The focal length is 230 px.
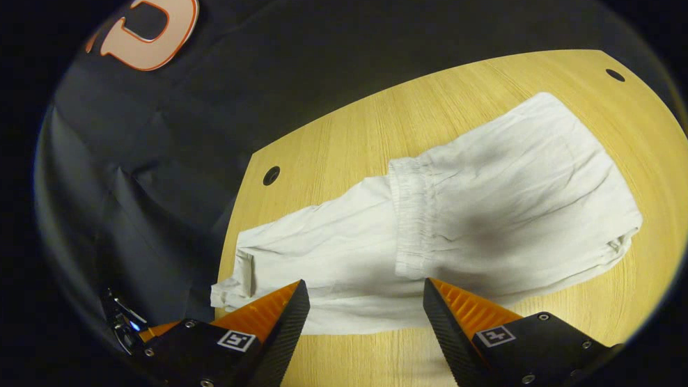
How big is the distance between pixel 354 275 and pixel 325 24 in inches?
18.33

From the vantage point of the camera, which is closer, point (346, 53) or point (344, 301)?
point (344, 301)

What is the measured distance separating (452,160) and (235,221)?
563mm

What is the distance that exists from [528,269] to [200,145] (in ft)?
2.719

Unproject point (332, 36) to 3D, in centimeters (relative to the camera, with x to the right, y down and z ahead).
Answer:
(-2.9, -33.3, 32.0)

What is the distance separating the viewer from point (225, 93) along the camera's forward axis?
44.4 cm

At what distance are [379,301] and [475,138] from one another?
0.259m

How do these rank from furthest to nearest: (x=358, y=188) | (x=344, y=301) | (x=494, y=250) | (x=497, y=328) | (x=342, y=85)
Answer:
(x=342, y=85) > (x=358, y=188) > (x=344, y=301) > (x=494, y=250) > (x=497, y=328)

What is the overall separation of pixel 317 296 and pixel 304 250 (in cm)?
8.9

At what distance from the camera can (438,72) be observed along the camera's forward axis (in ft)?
1.371

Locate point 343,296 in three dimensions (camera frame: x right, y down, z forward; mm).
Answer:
(-2, 144, 250)

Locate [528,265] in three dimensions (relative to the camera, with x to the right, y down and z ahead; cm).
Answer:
(15.0, 6.9, 12.7)

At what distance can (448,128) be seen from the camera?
1.070 ft

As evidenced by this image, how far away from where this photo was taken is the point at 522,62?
0.287 meters

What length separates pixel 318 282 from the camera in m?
0.286

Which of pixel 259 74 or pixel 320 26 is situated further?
pixel 259 74

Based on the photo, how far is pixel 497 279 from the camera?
14.4 cm

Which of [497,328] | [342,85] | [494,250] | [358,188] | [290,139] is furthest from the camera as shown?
[290,139]

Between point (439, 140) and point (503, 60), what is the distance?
32.8cm

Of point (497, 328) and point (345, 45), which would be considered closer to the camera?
point (497, 328)

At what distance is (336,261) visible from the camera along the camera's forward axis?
28.7 centimetres

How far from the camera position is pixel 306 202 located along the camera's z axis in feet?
1.412

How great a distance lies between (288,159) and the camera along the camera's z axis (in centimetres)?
56.2
